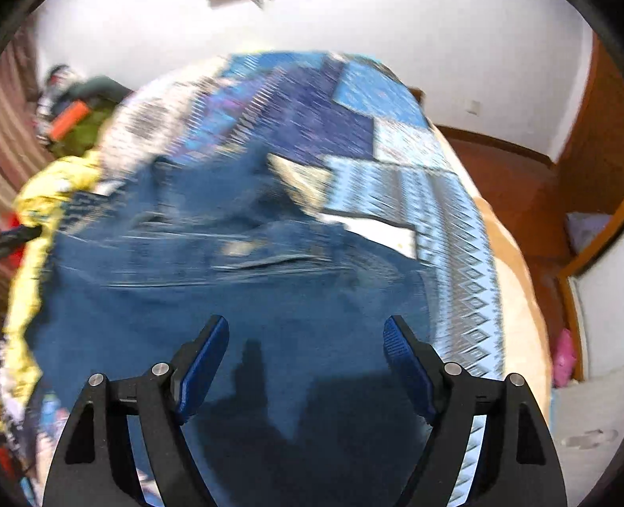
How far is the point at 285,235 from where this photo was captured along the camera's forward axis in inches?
7.56

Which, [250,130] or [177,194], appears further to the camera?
[250,130]

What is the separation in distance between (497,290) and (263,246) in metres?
0.215

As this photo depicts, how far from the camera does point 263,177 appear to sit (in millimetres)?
212

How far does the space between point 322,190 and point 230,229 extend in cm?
12.7

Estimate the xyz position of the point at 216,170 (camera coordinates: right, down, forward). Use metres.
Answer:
(-0.098, -0.086, 0.229)

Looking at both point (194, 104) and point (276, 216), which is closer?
point (276, 216)

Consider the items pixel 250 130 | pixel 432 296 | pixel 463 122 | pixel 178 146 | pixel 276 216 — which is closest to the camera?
pixel 432 296

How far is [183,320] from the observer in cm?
17.3

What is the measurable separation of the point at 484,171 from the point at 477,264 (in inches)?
52.03

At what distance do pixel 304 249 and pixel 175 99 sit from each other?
517 mm

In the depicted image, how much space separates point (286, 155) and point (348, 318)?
252mm

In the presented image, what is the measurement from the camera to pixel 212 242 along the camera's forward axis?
19.5 cm

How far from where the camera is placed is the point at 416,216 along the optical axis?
0.241m

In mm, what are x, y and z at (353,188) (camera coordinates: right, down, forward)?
(50, -77, 283)

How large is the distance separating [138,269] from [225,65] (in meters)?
0.577

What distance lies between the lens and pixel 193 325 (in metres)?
0.171

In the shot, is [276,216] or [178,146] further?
[178,146]

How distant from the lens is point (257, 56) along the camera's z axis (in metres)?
0.480

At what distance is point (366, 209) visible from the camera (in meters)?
0.250

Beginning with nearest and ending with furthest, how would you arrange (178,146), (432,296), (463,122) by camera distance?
(432,296) → (178,146) → (463,122)

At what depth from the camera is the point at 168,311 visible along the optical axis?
0.176 metres

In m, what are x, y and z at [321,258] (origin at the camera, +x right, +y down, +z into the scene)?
(0.008, 0.004, 0.192)
